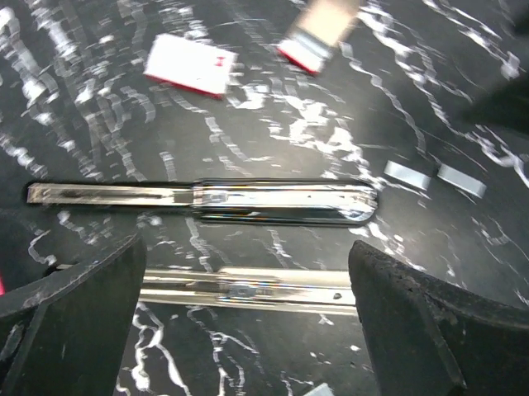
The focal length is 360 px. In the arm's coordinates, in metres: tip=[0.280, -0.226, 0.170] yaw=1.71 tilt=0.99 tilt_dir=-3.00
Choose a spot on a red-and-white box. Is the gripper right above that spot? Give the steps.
Red-and-white box: pixel (189, 63)
Where the gripper would land: (248, 242)
Offset right in the image ~ -0.051 m
Offset up in the image ~ 0.154 m
Image right, in the arm's axes = (cos(yaw), sin(yaw)) = (cos(1.71), sin(1.71)) = (-0.139, 0.990)
Image up, in the arm's axes = (-sin(yaw), cos(yaw)) = (-0.990, -0.139)
Move = offset right * image right + offset up * image up = -0.051 * (-0.139, 0.990) + 0.154 * (-0.990, -0.139) = (-0.145, -0.072) m
Target = tip + move = (0.280, -0.226) + (-0.145, -0.072) = (0.135, -0.298) m
Length of the move = sqrt((-0.145)**2 + (-0.072)**2) = 0.162 m
Lined up (within 0.02 m)? 0.162 >= 0.02, so no
